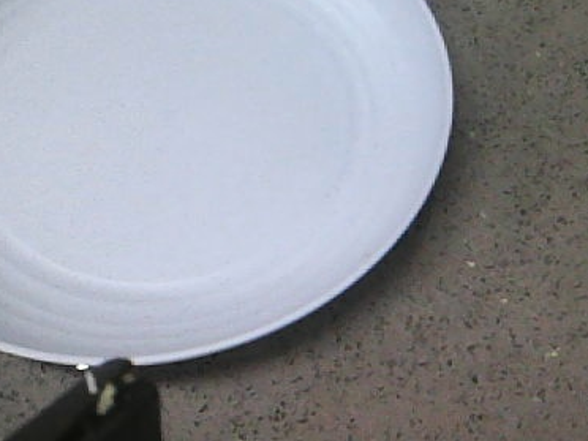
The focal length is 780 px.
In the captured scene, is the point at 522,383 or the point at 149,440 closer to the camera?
the point at 149,440

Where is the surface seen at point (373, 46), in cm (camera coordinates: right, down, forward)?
(3.4, -7.5, 33.1)

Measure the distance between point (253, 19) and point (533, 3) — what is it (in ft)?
0.432

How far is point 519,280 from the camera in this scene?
0.943 feet

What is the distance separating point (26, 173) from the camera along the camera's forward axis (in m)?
0.315

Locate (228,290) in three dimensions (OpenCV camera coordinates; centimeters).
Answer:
(-2.3, 2.5, 28.5)

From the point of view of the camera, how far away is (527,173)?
0.311m

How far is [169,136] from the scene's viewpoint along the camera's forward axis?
0.322 m

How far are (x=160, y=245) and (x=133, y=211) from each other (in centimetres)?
1.9

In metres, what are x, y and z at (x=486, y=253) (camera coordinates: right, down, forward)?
(0.074, 0.013, 0.294)

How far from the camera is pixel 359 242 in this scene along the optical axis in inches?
11.05

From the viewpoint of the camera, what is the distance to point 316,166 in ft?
1.022

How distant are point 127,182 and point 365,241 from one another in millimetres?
98

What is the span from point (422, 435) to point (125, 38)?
0.685ft

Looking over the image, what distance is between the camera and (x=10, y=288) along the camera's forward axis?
0.938 feet

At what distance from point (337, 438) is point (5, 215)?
14.9 centimetres

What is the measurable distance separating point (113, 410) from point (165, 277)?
7.54 inches

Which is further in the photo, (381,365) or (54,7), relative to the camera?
(54,7)

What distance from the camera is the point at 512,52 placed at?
1.125 feet

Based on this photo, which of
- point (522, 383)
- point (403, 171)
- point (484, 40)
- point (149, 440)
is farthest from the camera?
point (484, 40)

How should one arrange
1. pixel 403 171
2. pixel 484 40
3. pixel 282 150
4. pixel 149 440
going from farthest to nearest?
pixel 484 40 > pixel 282 150 > pixel 403 171 > pixel 149 440

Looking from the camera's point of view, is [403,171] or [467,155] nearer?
[403,171]

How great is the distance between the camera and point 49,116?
0.328 meters
